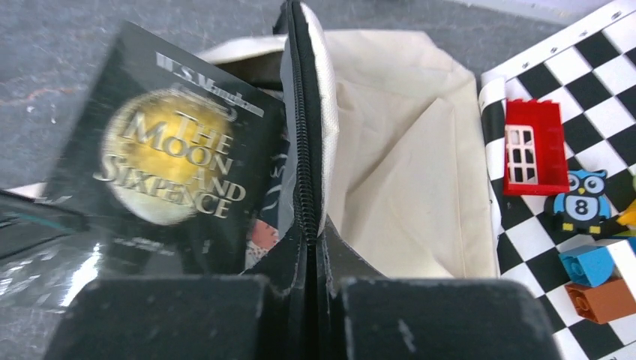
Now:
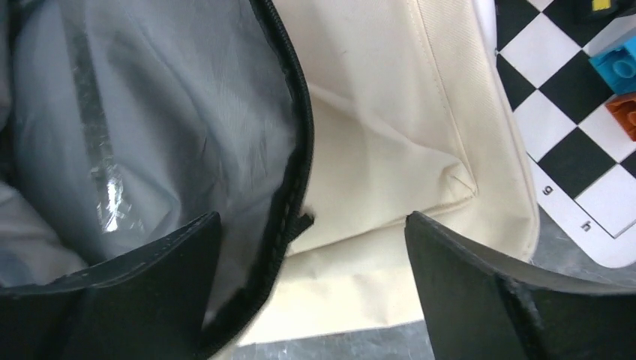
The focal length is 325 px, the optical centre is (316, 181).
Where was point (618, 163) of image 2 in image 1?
[567, 326]
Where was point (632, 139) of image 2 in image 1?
[578, 314]
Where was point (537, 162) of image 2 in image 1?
hidden
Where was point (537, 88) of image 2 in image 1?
[524, 261]
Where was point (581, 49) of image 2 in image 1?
[555, 246]
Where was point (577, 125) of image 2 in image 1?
[545, 293]
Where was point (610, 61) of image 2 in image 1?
[570, 260]
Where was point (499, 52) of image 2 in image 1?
[504, 231]
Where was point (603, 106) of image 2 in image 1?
[563, 287]
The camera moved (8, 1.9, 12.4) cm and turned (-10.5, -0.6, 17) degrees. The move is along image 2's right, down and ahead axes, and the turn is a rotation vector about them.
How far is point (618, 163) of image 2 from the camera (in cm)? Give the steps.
In image 1: (567, 326)
Lens distortion: small
Corrected for the turn = (567, 326) rotated by (10.5, 0.6, -17) degrees = (584, 186)
Parallax in x = 584 - 618 = -34 px
Pixels from centre = 584 - 316 = 268 px
Depth = (focal length * move right - pixels from centre * move ahead) / parallax = (325 * 8 - 268 * 12.4) / (-34) = (2600 - 3323.2) / (-34) = -723.2 / (-34) = 21.3 cm
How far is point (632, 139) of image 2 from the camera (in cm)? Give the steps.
In image 1: (578, 314)
Lens distortion: small
Corrected for the turn = (578, 314) rotated by (10.5, 0.6, -17) degrees = (593, 171)
Parallax in x = 593 - 632 = -39 px
Pixels from centre = 593 - 316 = 277 px
Depth = (focal length * move right - pixels from centre * move ahead) / parallax = (325 * 8 - 277 * 12.4) / (-39) = (2600 - 3434.8) / (-39) = -834.8 / (-39) = 21.4 cm
